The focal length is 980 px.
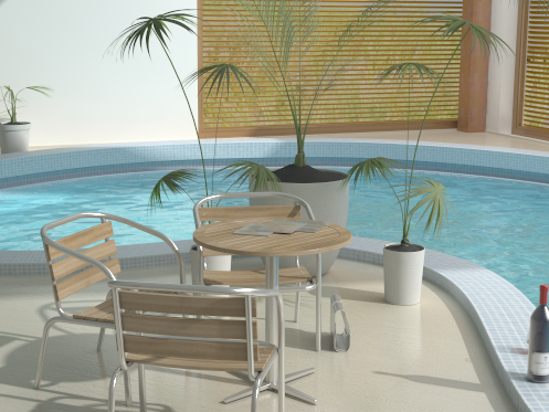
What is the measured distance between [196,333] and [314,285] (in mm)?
1374

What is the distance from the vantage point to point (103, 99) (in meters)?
12.6

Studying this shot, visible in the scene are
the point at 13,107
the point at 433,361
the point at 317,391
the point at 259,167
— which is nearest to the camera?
the point at 317,391

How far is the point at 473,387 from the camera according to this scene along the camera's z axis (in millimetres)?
4482

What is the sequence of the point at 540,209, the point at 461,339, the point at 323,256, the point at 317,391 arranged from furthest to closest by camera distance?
1. the point at 540,209
2. the point at 323,256
3. the point at 461,339
4. the point at 317,391

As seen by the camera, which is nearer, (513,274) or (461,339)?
(461,339)

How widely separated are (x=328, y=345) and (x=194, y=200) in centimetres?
545

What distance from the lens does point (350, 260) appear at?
6.79 meters

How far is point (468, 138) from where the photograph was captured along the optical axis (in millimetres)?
13594

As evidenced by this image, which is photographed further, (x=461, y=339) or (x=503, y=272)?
(x=503, y=272)

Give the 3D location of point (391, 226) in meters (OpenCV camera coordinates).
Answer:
(1.09, 0.20, 9.09)

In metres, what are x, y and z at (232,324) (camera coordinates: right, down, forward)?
(-0.15, 0.43, 3.53)

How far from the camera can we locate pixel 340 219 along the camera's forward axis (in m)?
6.25

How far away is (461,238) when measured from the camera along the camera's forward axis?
865 cm

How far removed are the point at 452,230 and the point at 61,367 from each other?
504 cm

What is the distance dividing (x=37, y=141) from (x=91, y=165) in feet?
3.53

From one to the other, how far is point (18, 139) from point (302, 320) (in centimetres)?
713

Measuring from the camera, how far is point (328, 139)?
41.7ft

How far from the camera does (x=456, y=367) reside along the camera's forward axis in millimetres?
4735

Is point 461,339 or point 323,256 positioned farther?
point 323,256

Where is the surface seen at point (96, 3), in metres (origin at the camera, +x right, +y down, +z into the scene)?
(-2.23, -2.54, 12.30)

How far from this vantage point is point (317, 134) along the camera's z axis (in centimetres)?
1392

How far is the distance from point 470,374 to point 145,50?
8.87 m
